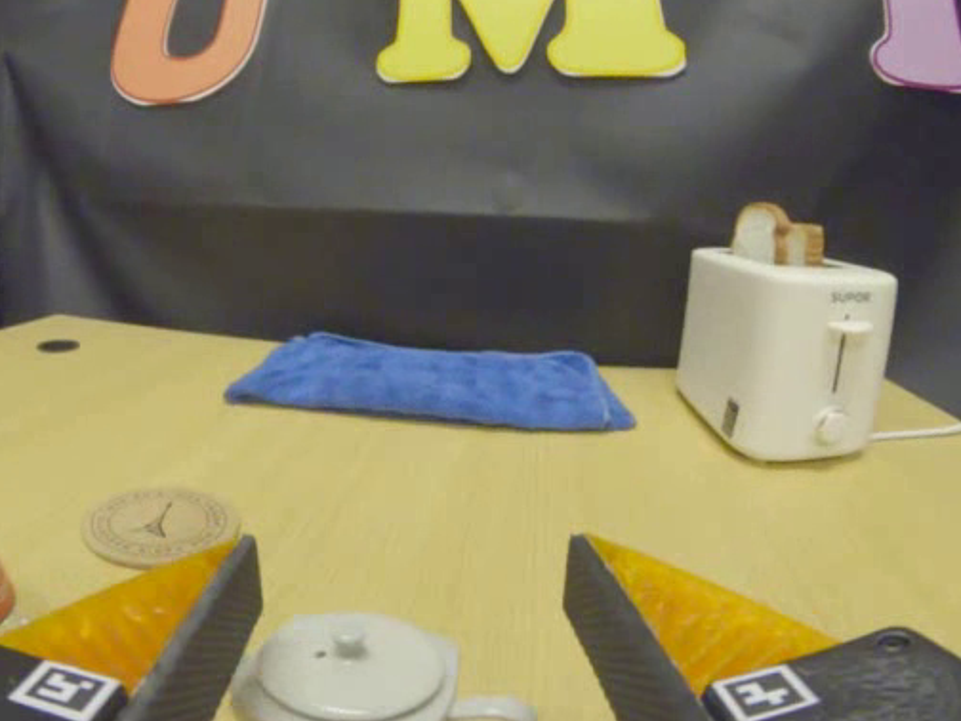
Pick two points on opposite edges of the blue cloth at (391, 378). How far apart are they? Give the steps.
Actual size ≈ 35.6 cm
Edges: (254, 369), (615, 394)
Size in pixels = √((615 - 254)² + (394 - 369)²) = 362 px
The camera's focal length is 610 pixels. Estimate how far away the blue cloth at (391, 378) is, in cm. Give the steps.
Distance = focal length · actual size / size in pixels = 610 · 35.6 / 362 = 60.0 cm
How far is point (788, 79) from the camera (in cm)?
52.0
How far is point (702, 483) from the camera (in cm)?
38.1
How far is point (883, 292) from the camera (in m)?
0.35
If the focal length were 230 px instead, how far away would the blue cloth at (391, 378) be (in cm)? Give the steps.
Distance = focal length · actual size / size in pixels = 230 · 35.6 / 362 = 22.6 cm
